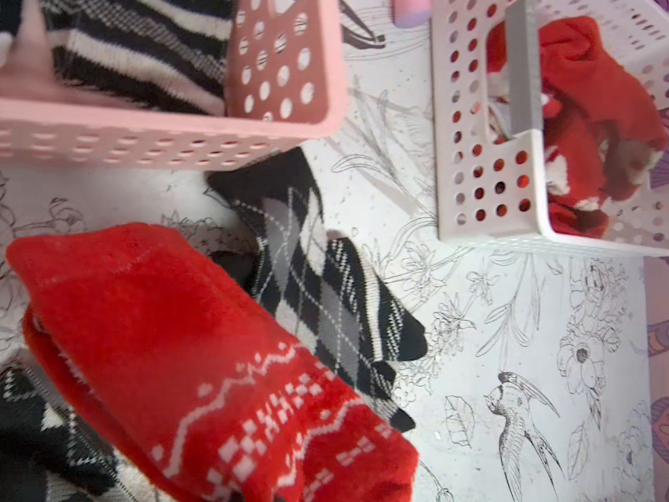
What's the camera depth reading for the red patterned sock seen at (201, 370)?

Roughly 9.3 cm.

Depth reading at point (602, 106)?

Roughly 35.7 cm.

Depth estimate for point (211, 167), please.

Roughly 22.0 cm.

Please report the distance between the lens and point (587, 484).

Roughly 47.6 cm.

Of point (650, 212) and point (529, 8), which is a longer way from the camera?

Point (650, 212).

